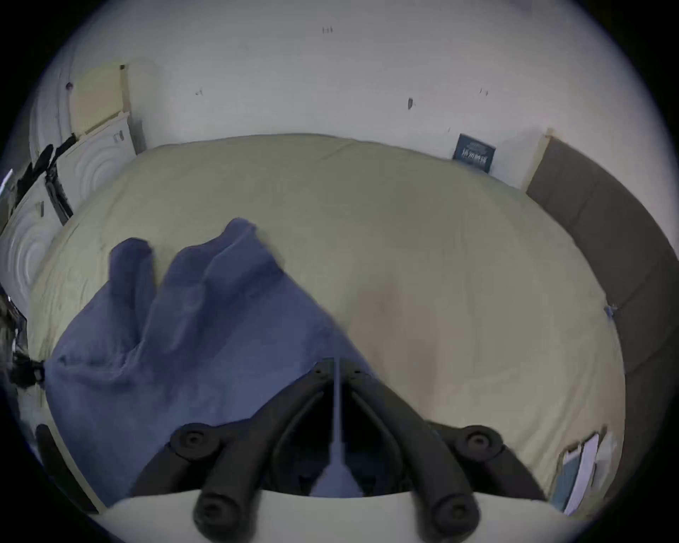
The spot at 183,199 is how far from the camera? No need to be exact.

I'd estimate 30 cm.

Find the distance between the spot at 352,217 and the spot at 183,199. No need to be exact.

Around 33 cm, point to point.

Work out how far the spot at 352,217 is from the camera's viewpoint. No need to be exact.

28 cm or so.

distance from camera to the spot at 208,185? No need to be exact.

That's 34 cm.

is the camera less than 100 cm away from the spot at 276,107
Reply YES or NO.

YES

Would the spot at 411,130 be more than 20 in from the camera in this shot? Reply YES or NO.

YES

